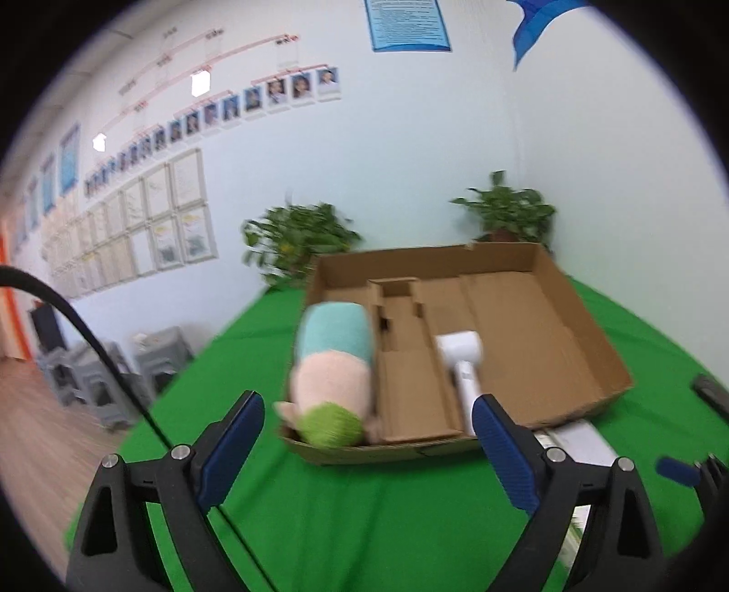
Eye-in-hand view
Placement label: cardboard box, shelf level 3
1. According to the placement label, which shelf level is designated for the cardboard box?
Shelf level 3
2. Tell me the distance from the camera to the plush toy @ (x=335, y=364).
around 28.8cm
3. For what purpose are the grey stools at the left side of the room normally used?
They are normally used for sitting on.
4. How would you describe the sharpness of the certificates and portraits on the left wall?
Blurry and indistinct
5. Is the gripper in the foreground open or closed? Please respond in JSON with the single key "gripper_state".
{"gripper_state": "open"}
